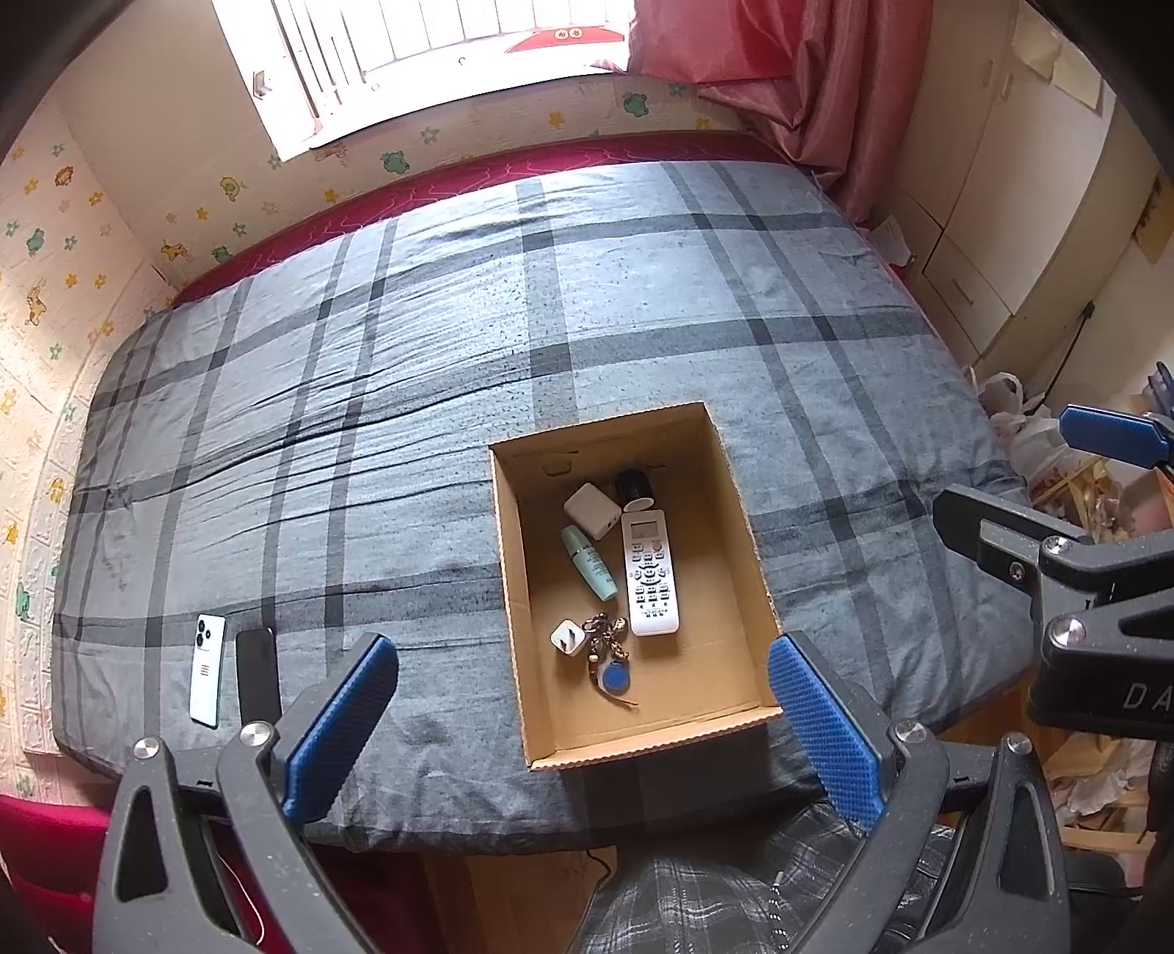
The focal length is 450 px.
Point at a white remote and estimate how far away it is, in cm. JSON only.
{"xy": [650, 573], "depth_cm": 45.1}
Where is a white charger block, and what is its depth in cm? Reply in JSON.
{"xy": [591, 508], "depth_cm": 48.4}
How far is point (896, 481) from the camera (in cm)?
47.1
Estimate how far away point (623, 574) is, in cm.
47.2
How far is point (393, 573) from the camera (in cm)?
50.4
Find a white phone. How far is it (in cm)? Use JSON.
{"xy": [206, 670], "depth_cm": 45.6}
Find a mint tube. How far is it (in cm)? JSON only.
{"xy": [589, 563], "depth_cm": 45.9}
